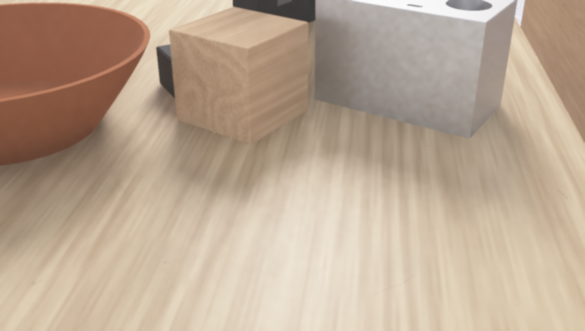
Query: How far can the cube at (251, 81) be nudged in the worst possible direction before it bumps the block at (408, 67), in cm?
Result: 1.6cm
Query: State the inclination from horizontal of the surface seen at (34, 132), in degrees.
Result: 54°
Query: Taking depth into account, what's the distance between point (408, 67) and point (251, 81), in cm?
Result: 8.4cm
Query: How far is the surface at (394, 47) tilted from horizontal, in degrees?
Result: 90°
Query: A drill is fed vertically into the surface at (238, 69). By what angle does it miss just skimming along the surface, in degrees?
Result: 0°
